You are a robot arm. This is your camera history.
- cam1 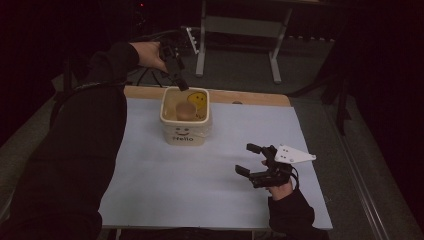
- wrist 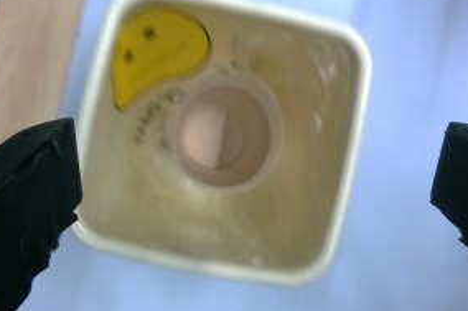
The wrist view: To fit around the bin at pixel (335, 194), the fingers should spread 15.7cm.
